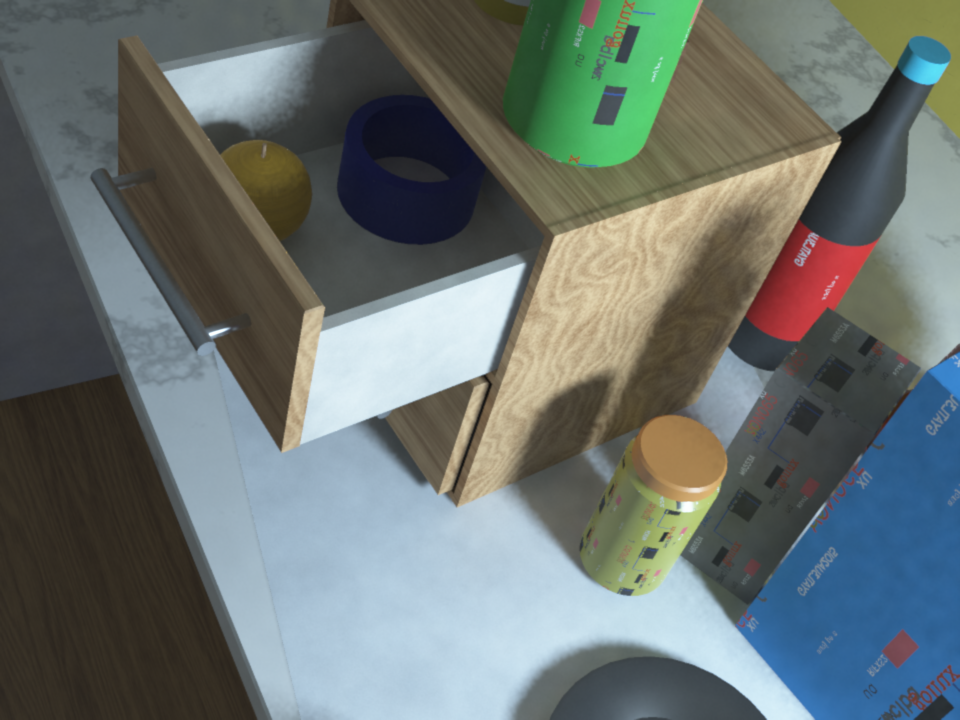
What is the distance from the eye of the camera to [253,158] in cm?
80.7

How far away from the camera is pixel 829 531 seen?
799 millimetres

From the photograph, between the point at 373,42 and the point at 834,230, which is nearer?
the point at 373,42

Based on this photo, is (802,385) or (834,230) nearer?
(802,385)

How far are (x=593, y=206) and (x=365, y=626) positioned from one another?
0.317 m

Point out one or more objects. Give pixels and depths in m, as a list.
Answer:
- box (796, 449): 0.812 m
- bottle (841, 213): 0.942 m

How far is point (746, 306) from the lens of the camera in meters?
0.945

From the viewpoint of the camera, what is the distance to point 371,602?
0.863 metres

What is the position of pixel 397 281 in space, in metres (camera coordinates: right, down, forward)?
(-0.054, -0.051, 0.852)

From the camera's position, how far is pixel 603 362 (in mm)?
879

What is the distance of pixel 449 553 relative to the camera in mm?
900

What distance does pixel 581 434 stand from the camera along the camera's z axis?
95.2cm

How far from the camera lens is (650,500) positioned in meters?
0.820

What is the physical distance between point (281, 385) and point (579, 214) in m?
0.192

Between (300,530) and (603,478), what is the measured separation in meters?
0.231

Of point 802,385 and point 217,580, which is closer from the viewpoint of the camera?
point 802,385

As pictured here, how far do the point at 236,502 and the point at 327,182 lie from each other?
0.750ft

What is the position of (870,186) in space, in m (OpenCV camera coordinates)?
(0.278, -0.124, 0.927)
